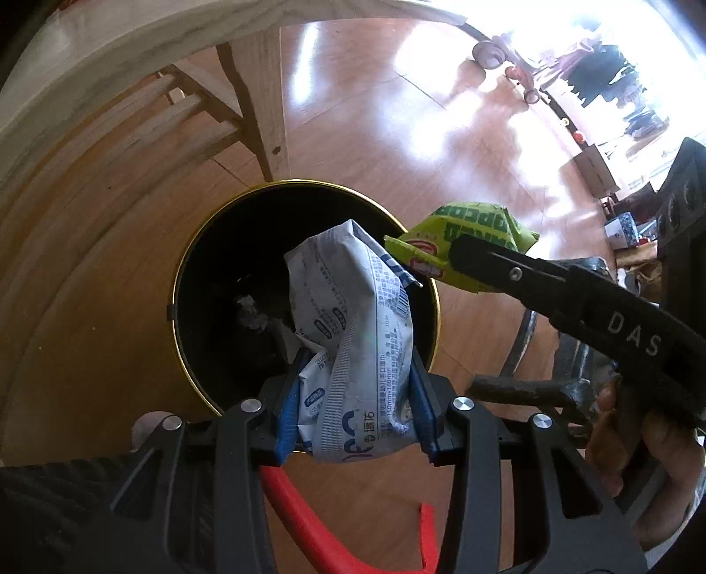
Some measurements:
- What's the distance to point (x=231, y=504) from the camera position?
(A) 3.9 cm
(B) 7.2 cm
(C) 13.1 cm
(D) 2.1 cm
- (A) 3.9 cm
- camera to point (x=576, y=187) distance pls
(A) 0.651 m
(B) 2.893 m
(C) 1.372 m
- (C) 1.372 m
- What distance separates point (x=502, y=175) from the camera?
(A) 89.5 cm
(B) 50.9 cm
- (A) 89.5 cm
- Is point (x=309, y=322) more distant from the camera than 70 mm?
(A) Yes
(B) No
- (A) Yes
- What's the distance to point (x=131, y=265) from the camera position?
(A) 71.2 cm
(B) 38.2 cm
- (B) 38.2 cm
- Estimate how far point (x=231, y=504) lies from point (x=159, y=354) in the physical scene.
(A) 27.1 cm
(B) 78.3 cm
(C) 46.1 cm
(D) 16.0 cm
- (C) 46.1 cm
